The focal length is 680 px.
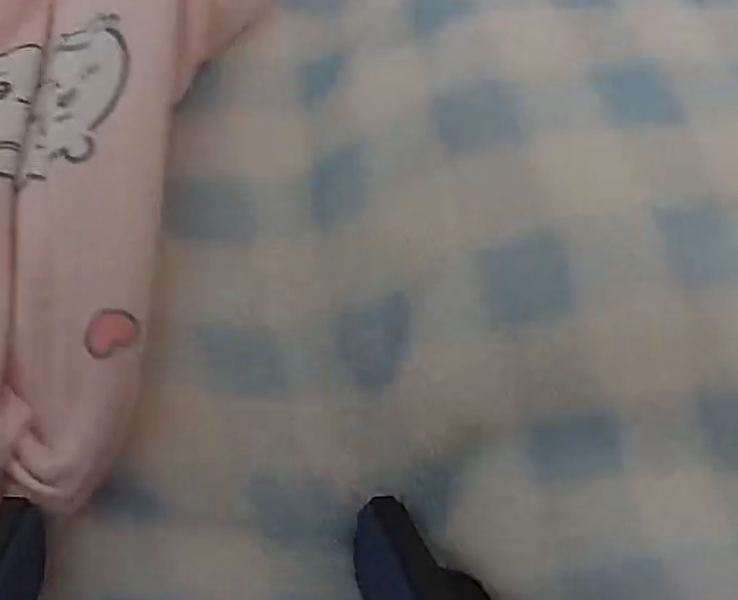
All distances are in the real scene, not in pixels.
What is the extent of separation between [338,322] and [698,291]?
57 mm

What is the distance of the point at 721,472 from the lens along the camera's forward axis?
0.088m

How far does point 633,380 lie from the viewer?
0.308ft

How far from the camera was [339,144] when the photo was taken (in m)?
0.117

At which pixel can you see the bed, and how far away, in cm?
[586,171], 10.4 cm

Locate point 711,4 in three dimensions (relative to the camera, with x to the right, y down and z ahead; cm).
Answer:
(7.3, -5.8, 11.6)

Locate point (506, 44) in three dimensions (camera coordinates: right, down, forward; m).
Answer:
(0.027, -0.045, 0.116)

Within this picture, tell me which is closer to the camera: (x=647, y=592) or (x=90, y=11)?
(x=647, y=592)

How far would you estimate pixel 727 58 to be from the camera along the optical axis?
11.0cm

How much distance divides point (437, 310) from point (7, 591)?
7.5 cm

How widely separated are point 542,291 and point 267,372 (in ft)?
0.144

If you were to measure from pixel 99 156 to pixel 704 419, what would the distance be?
108 mm

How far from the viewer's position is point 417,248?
0.105m

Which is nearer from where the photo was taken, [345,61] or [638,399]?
[638,399]

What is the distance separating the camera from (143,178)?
0.112 meters

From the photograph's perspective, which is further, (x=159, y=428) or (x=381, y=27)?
(x=381, y=27)

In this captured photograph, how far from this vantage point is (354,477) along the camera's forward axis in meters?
0.097

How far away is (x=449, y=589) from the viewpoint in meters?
0.084
